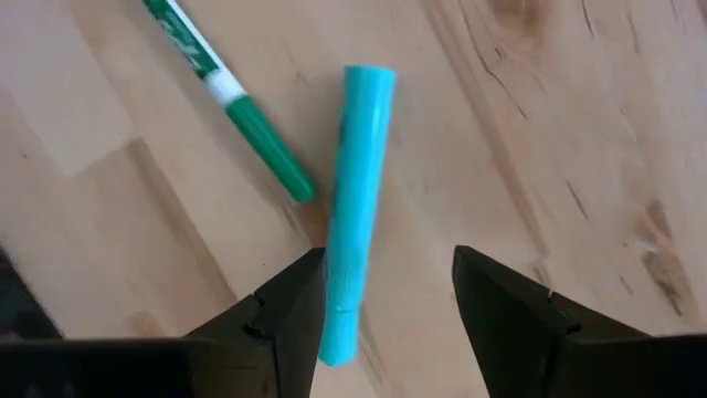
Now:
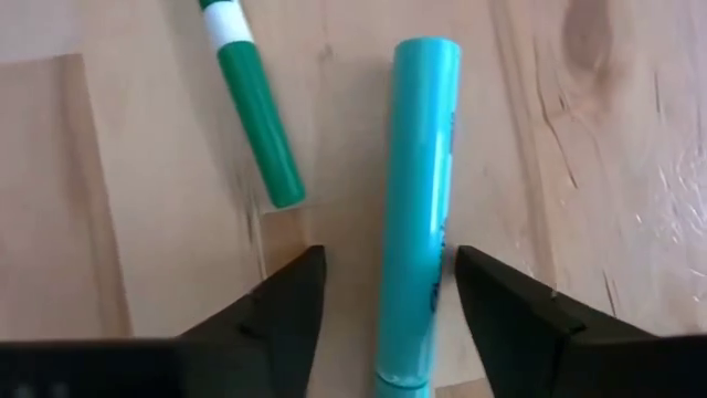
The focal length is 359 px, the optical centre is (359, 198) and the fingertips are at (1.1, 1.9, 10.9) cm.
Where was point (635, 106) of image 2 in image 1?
[567, 33]
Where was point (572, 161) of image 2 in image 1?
[518, 97]
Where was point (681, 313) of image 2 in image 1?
[642, 195]
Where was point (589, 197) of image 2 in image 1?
[539, 122]
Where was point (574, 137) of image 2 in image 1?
[516, 77]
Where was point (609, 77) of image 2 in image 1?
[537, 15]
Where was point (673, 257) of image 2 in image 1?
[628, 150]
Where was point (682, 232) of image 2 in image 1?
[632, 128]
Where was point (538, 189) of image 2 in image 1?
[494, 130]
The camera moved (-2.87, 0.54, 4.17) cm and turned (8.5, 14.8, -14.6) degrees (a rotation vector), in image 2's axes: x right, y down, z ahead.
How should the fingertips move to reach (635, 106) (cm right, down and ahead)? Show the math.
In image 1: (567, 33)
Lens distortion: small
Corrected for the turn = (567, 33) rotated by (-8.5, -14.8, 14.6) degrees = (474, 145)
Shift in x = 474 - 635 = -161 px
Pixels from centre = 474 - 359 = 115 px
Depth = (focal length * move right - pixels from centre * move ahead) / shift = (359 * (-2.87) - 115 * 4.17) / (-161) = (-1030.33 - 479.55) / (-161) = -1509.88 / (-161) = 9.4 cm
Right of the camera = (x - centre x) * depth / focal length = (635 - 359) * 9.4 / 359 = 7.2 cm
Down from the camera = (y - centre y) * depth / focal length = (106 - 198) * 9.4 / 359 = -2.4 cm
Offset = (right, down, depth) - fingertips = (7.2, -2.4, 9.4) - (1.1, 1.9, 10.9) = (6.1, -4.3, -1.5) cm
Between the fingers? no
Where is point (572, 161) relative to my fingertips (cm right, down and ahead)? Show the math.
In image 1: (518, 97)
Lens distortion: small
Corrected for the turn = (518, 97) rotated by (-8.5, -14.8, 14.6) degrees = (426, 185)
Shift in x = 426 - 572 = -146 px
Pixels from centre = 426 - 359 = 67 px
Depth = (focal length * move right - pixels from centre * move ahead) / shift = (359 * (-2.87) - 67 * 4.17) / (-146) = (-1030.33 - 279.39) / (-146) = -1309.72 / (-146) = 9.0 cm
Right of the camera = (x - centre x) * depth / focal length = (572 - 359) * 9.0 / 359 = 5.3 cm
Down from the camera = (y - centre y) * depth / focal length = (161 - 198) * 9.0 / 359 = -0.9 cm
Offset = (right, down, depth) - fingertips = (5.3, -0.9, 9.0) - (1.1, 1.9, 10.9) = (4.2, -2.8, -1.9) cm
Between the fingers? no
